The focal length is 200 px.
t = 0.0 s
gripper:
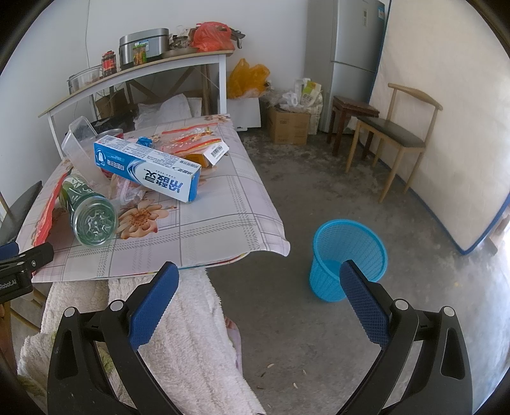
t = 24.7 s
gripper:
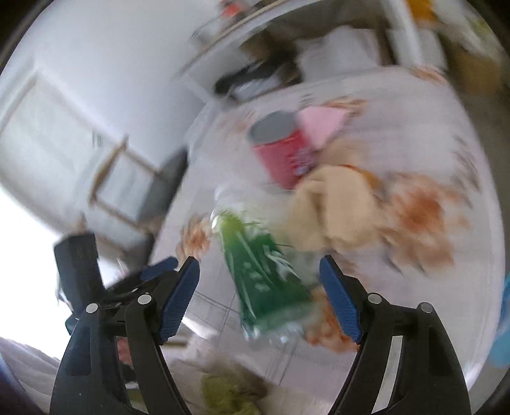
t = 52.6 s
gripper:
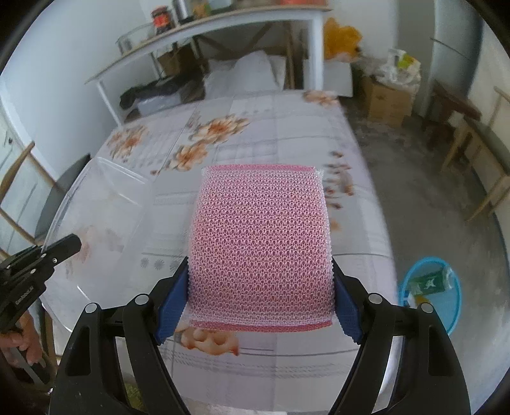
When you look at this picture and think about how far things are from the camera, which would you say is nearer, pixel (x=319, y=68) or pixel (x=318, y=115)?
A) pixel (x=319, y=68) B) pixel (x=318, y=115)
B
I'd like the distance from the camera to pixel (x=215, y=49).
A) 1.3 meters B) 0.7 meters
A
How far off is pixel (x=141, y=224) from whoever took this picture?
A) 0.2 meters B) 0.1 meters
A
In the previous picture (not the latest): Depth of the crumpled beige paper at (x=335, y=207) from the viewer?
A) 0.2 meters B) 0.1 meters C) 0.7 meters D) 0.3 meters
A
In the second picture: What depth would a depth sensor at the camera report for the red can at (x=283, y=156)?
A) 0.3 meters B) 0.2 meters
B
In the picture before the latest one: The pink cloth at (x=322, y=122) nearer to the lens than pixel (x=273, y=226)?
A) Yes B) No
B
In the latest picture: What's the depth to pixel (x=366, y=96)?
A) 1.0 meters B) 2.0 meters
A
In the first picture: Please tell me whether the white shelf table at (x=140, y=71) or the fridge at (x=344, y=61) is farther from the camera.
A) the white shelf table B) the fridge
B
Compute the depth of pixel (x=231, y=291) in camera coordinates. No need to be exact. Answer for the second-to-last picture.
0.2 meters
